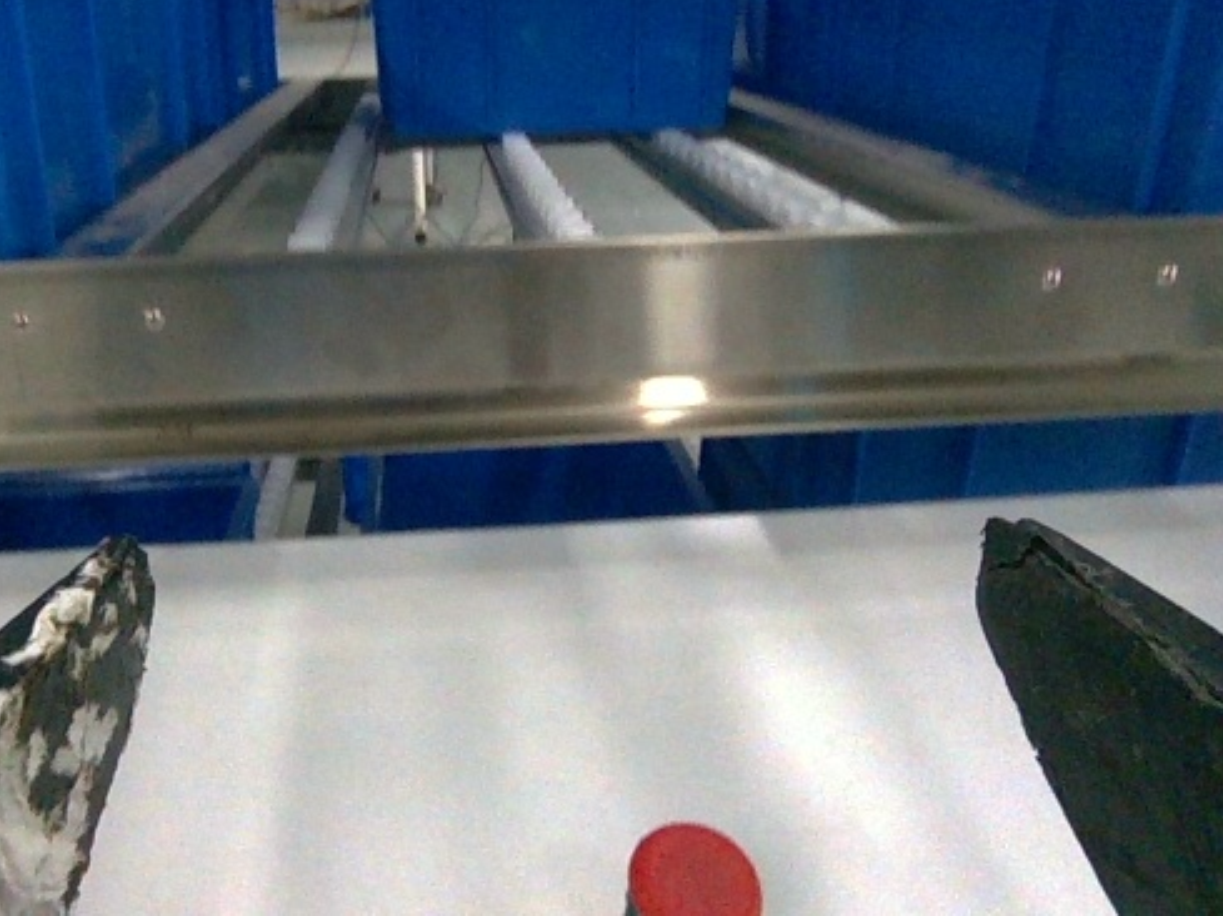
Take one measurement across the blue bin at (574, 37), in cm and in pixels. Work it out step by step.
Real size ≈ 30.7 cm
Edge pixels: (378, 42), (730, 34)
Size in pixels = √((730 − 378)² + (42 − 34)²) = 352 px
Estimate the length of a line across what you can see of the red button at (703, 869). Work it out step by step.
Real size ≈ 3.5 cm
Edge pixels: (631, 869), (754, 869)
Size in pixels = 754 − 631 = 123 px
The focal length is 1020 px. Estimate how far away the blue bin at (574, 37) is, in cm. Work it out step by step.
Depth = focal length × real size / size in pixels = 1020 × 30.7 / 352 = 89.0 cm
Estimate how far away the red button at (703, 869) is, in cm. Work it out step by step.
Depth = focal length × real size / size in pixels = 1020 × 3.5 / 123 = 29.0 cm
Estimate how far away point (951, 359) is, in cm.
48.5
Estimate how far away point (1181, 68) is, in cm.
48.2
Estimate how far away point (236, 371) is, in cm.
45.4
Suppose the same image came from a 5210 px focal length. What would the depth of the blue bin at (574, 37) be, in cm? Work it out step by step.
Depth = focal length × real size / size in pixels = 5210 × 30.7 / 352 = 454.4 cm
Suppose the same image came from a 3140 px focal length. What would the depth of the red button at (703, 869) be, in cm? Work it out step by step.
Depth = focal length × real size / size in pixels = 3140 × 3.5 / 123 = 89.3 cm
